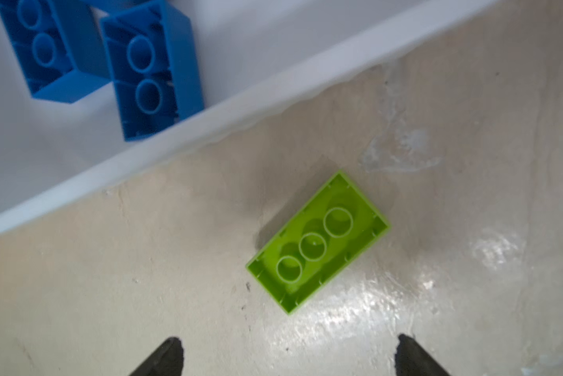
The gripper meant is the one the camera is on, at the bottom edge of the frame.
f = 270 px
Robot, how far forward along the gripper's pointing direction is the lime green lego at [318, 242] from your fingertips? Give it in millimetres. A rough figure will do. The lime green lego at [318, 242] is 44 millimeters ahead.
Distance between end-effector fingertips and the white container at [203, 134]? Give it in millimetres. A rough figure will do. Estimated at 76 millimeters.
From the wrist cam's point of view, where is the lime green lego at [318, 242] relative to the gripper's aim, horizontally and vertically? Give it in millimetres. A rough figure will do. Go 13 millimeters right and 17 millimeters up.
